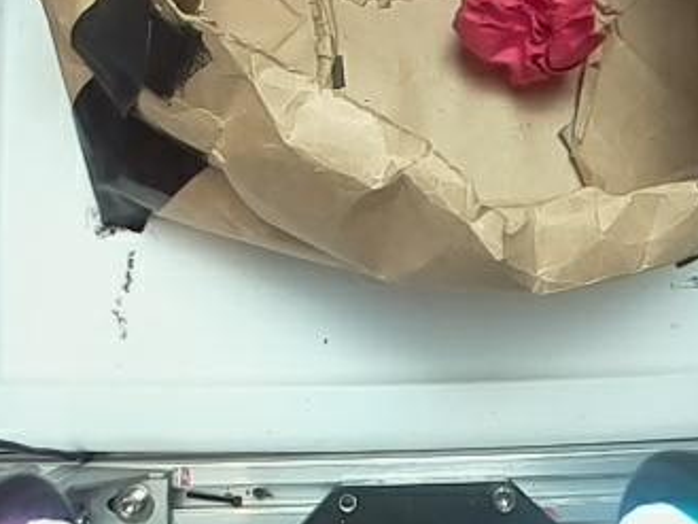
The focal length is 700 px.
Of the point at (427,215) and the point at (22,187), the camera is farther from the point at (22,187).
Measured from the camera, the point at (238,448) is 28.3 cm away.
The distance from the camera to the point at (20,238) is 29.1 cm.
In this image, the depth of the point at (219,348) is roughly 28.6 cm.
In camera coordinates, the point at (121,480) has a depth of 28.3 cm.
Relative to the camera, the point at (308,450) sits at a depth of 28.3 cm.
